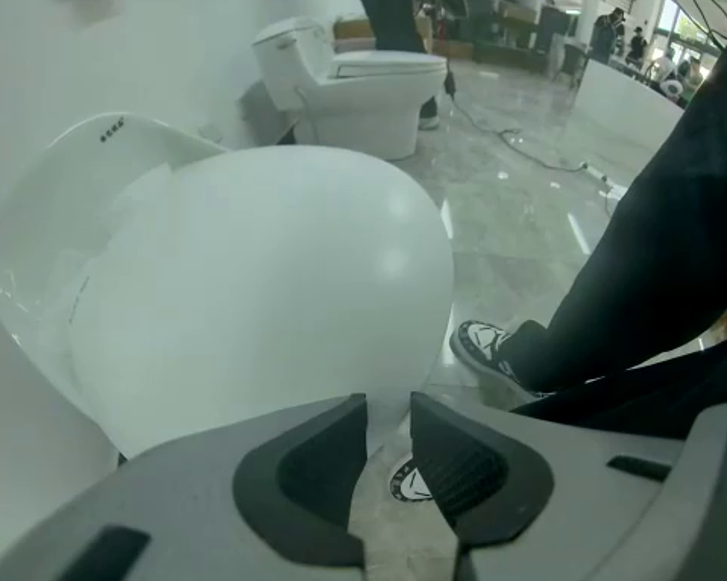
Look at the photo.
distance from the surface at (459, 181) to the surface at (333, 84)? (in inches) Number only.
25.0
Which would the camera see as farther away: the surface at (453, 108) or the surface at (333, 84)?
surface at (453, 108)
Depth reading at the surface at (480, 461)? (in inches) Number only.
2.4
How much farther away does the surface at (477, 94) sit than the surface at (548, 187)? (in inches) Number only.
28.5
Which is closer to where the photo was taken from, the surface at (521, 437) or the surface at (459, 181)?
surface at (521, 437)
